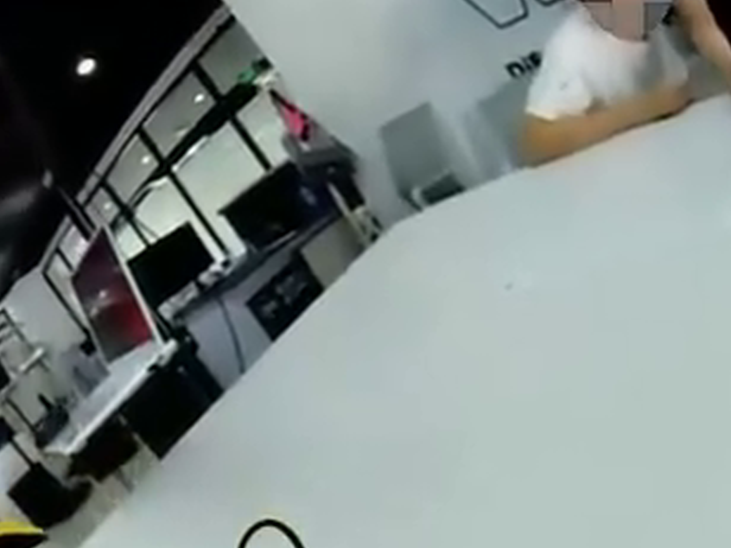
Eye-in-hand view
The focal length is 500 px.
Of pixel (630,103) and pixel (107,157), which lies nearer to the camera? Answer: Pixel (630,103)
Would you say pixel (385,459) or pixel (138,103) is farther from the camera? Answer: Pixel (138,103)
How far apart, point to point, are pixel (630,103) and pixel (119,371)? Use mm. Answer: 1133 millimeters
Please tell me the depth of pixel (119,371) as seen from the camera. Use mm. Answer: 885 millimeters
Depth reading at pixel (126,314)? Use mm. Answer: 803 millimeters
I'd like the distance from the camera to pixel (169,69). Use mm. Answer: 3536 millimeters
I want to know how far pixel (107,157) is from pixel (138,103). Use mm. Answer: 680 millimeters
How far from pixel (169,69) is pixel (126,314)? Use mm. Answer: 3407 millimeters
